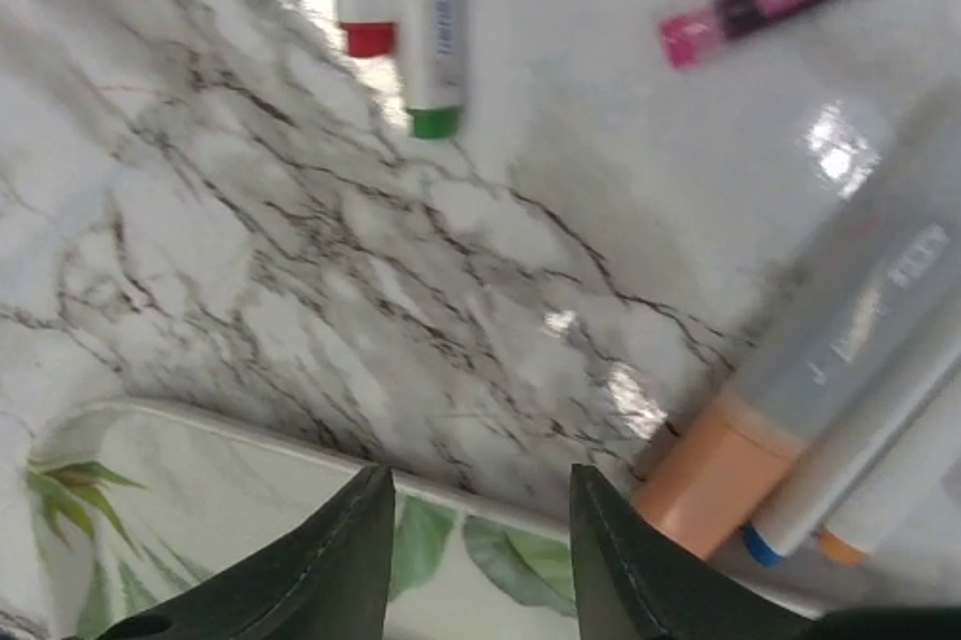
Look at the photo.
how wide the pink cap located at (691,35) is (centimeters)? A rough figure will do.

1 cm

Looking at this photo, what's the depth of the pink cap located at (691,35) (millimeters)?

146 mm

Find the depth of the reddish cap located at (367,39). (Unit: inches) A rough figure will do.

6 in

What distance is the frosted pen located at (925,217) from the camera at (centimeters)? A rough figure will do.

15 cm

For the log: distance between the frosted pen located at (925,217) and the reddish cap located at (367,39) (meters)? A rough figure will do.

0.12 m

